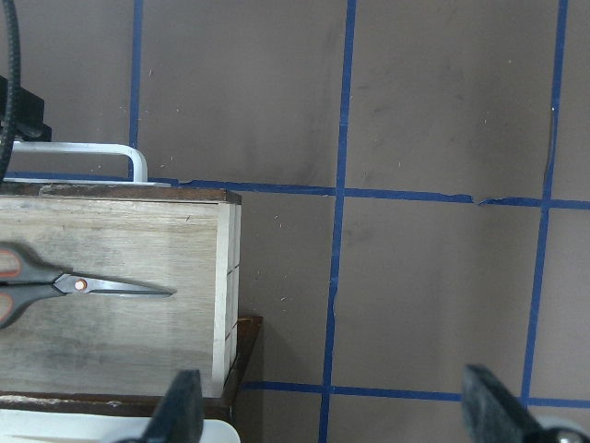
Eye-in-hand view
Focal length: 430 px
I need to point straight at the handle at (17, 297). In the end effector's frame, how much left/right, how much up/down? 0.238m to the left / 0.021m down
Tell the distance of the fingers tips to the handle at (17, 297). about 0.299m
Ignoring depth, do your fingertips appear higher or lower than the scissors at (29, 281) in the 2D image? lower
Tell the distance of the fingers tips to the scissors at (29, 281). about 0.298m
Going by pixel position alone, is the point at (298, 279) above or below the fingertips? above
